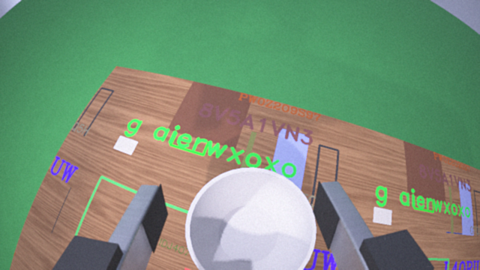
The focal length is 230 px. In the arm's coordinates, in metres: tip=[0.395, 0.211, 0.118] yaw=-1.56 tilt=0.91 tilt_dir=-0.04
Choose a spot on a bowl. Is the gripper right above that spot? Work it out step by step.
Bowl: at (250, 223)
Going straight down, the gripper lands at: (235, 222)
Error right in the image ≈ 0.013 m
Error up in the image ≈ 0.000 m
Image right, in the arm's axes = (cos(yaw), sin(yaw)) = (cos(-1.56), sin(-1.56)) = (0.011, -1.000)
Image up, in the arm's axes = (-sin(yaw), cos(yaw)) = (1.000, 0.011)
Move = error right × image right + error up × image up = 0.013 × (0.011, -1.000) + 0.000 × (1.000, 0.011) = (0.000, -0.013) m
New position = tip + move = (0.395, 0.211) + (0.000, -0.013) = (0.395, 0.198) m
Distance to move = √(0.000² + (-0.013)²) = 0.013 m
Lined up (within 0.02 m)? 0.013 < 0.02, so yes
